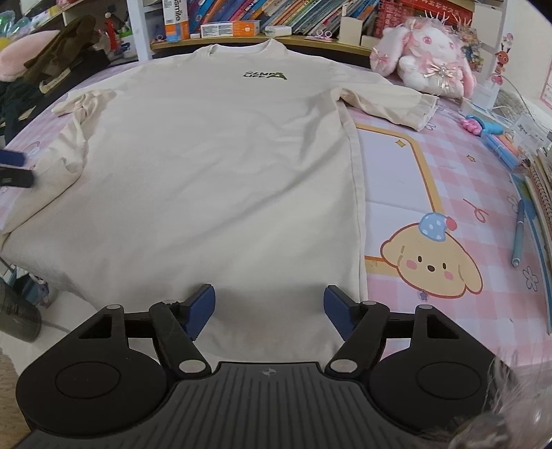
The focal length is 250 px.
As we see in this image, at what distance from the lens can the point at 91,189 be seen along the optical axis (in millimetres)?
222

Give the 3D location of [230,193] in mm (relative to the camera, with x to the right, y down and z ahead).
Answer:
(-30, -29, 212)

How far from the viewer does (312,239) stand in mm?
185

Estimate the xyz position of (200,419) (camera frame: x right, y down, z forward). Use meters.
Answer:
(-0.013, 0.037, 0.039)

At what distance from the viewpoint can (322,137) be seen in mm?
262

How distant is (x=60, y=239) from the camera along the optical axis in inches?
7.19

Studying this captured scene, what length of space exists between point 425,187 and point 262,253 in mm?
184

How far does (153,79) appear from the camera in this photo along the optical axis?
42.4 cm

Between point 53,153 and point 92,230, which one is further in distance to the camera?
point 53,153

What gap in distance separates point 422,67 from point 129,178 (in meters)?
0.534

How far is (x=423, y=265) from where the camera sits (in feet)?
0.564

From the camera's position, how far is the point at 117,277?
0.530 feet

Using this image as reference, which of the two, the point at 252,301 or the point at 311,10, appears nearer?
the point at 252,301

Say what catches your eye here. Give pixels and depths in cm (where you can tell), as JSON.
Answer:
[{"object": "pen", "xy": [518, 235]}, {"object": "pink plush rabbit", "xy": [428, 62], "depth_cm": 35.0}, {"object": "cream long-sleeved shirt", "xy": [214, 172], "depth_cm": 22.9}]

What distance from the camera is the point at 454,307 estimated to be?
0.487ft

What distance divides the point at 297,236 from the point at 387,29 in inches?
21.17

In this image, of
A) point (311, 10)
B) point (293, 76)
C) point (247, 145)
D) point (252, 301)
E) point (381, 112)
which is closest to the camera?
point (252, 301)

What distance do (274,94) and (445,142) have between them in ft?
0.859
